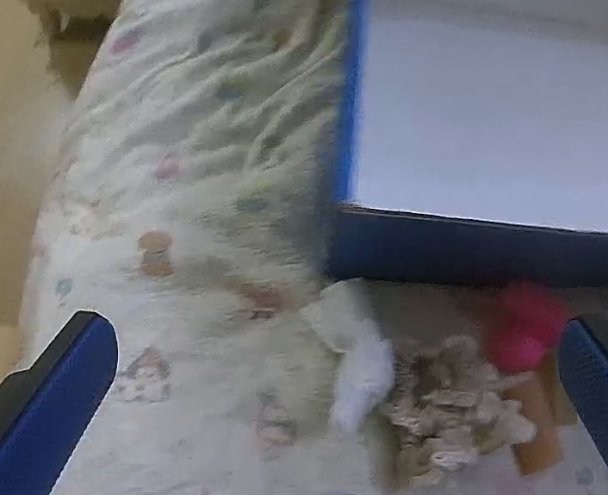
Operator: how far away is point column 317, row 345 from the camera in this shot
(Unit: centimeters) Return JSON.
Robot: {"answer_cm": 28.2}
Operator: please estimate depth for point column 166, row 411
(Unit: centimeters) Return JSON.
Robot: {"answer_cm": 25.8}
Operator: Which sits closer to the camera, point column 71, row 128 or point column 588, row 475, in this frame? Return JSON.
Robot: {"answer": "point column 588, row 475"}
Operator: Depth-wise, how much farther is point column 399, row 437 than point column 544, row 237 (centimeters)? Return JSON.
Robot: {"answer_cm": 5.8}
